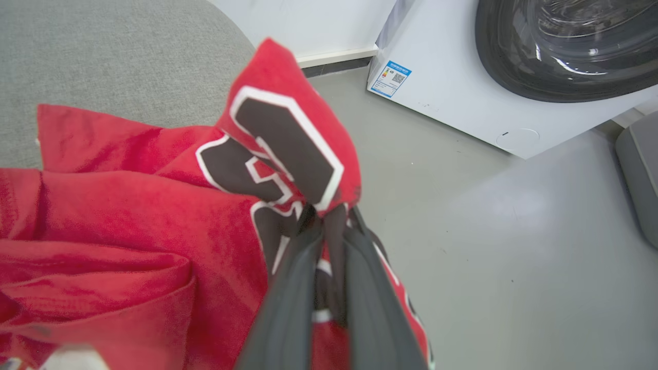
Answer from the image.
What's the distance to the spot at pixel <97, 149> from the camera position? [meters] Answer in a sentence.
The camera is 0.125 meters from the spot at pixel <97, 149>.
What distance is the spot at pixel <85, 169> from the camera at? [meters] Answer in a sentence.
That's 0.121 meters.
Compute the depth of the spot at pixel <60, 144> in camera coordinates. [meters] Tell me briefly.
0.118 meters or so.
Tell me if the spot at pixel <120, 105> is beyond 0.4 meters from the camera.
Nope
